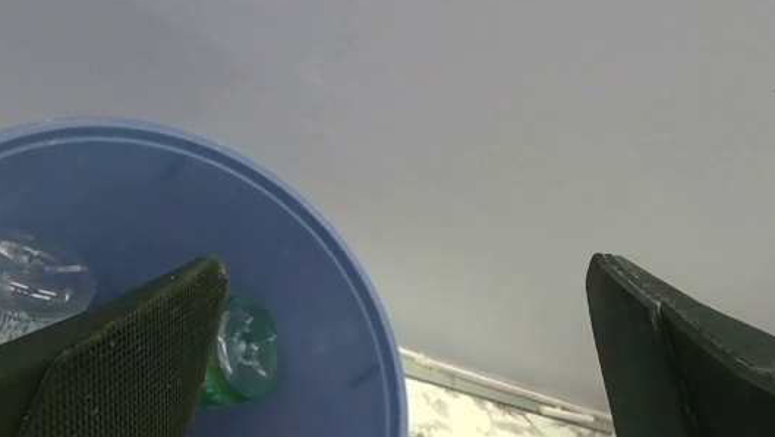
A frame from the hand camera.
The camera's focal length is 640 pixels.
<question>Estimate the camera's range to the bottle located at (12, 283). [cm] Round it.</question>
<answer>30 centimeters</answer>
<question>How far should you strafe to line up with the bottle located at (12, 283) in cm? Round it.</question>
<answer>19 centimeters to the left</answer>
